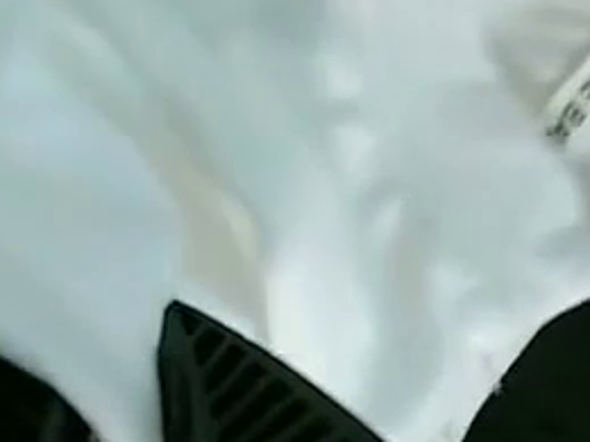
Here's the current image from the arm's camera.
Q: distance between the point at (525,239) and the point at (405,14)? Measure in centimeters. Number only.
4.0
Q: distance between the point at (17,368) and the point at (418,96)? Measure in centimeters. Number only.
7.4
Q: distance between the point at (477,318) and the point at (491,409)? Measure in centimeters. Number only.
4.1
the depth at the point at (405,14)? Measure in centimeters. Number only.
15.4
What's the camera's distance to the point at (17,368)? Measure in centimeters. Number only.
11.7
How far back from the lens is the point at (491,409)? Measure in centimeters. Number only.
20.0
